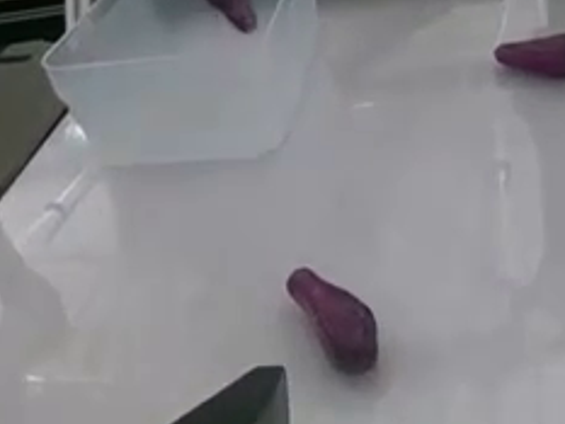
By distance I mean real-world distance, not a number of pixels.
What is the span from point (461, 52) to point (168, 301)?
254 millimetres

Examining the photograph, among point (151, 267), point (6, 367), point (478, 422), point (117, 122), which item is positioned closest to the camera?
point (478, 422)

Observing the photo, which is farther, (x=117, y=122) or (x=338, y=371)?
(x=117, y=122)

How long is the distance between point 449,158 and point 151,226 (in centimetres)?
15.7

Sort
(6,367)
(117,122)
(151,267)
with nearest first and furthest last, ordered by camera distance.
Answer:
(6,367) → (151,267) → (117,122)

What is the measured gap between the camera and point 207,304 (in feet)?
1.161

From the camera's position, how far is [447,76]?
47.2 cm

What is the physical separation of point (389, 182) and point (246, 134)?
90 mm

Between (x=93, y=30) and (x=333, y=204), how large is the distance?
0.195 meters

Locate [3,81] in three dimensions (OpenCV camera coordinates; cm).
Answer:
(-97.2, -45.7, 293.7)

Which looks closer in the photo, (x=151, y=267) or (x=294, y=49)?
(x=151, y=267)

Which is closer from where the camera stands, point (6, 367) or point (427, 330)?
point (427, 330)

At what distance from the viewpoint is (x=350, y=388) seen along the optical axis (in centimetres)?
29.3

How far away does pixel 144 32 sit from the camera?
54.3 centimetres

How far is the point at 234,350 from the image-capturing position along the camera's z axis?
12.82 inches

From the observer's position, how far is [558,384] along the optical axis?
0.270 metres

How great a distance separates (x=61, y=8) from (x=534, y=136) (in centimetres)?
44.2

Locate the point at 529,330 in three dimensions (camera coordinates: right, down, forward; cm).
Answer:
(9.6, 4.6, 29.4)

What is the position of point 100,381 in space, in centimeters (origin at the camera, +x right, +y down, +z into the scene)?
(-7.4, 7.0, 33.0)

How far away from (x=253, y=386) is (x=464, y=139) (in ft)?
1.111

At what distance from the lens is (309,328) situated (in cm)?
32.5

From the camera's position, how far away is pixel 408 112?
447 mm

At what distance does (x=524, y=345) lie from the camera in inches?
11.38
